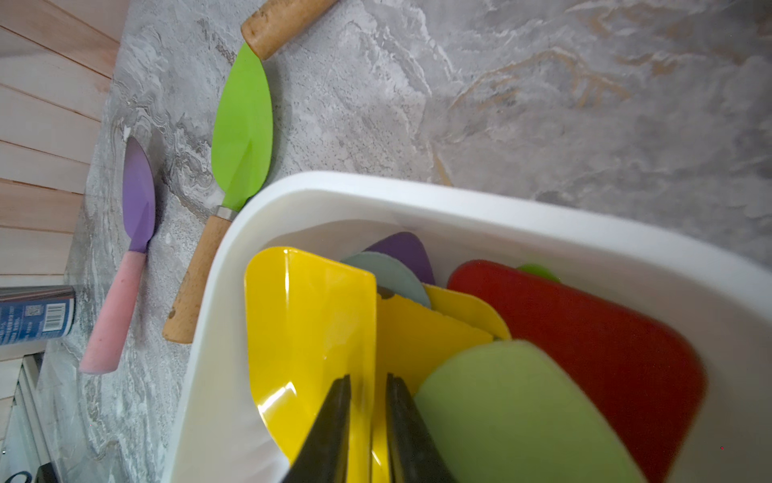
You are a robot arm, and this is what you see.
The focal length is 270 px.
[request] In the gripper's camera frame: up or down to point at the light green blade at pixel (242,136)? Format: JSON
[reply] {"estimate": "up"}
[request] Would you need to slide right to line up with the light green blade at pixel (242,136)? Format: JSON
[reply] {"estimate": false}
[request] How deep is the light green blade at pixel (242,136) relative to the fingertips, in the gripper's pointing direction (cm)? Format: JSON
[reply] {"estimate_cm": 15}
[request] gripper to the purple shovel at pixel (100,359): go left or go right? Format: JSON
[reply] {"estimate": "left"}
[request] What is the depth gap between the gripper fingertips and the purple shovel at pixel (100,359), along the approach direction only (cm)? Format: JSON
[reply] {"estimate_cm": 10}
